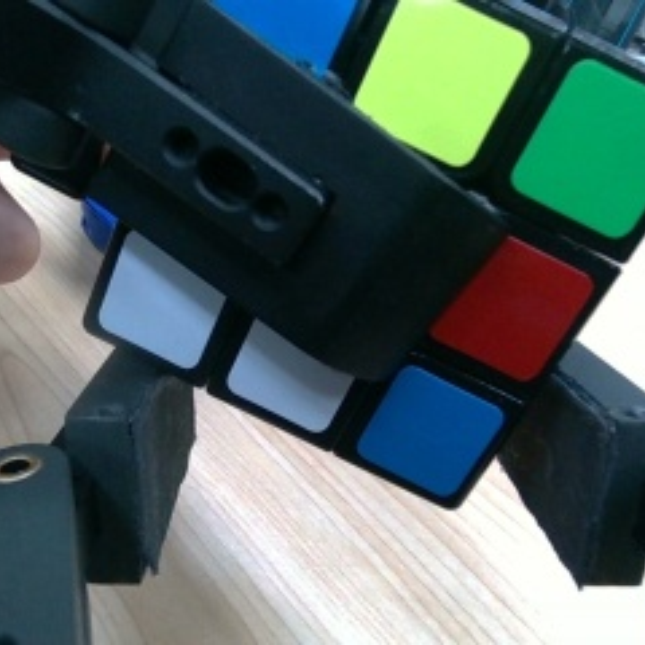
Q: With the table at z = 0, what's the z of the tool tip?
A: about 79 mm
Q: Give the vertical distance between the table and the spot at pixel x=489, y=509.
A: about 0 mm
